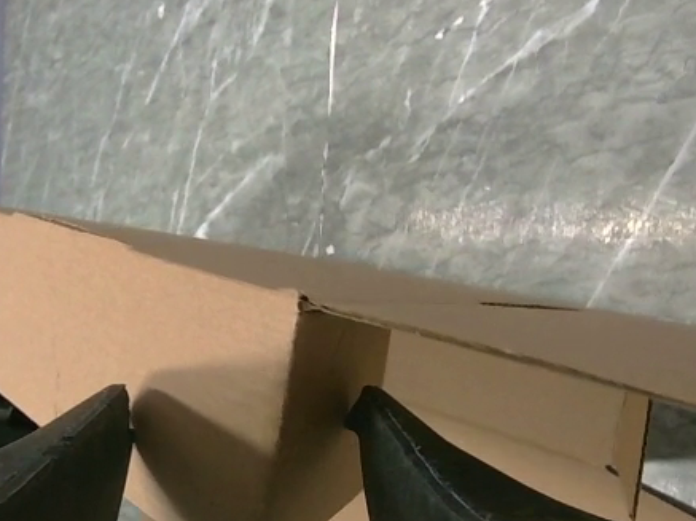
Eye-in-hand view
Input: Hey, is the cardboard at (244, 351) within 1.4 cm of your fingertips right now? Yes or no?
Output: no
